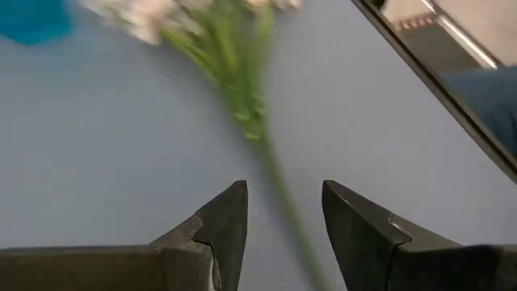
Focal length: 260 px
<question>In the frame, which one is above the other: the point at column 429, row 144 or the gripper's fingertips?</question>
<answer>the point at column 429, row 144</answer>
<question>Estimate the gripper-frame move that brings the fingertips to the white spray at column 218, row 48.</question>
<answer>left 44 mm, up 58 mm and forward 122 mm</answer>
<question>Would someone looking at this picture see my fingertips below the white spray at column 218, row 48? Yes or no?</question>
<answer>yes</answer>
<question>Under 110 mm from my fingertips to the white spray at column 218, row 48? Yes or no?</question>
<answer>no</answer>
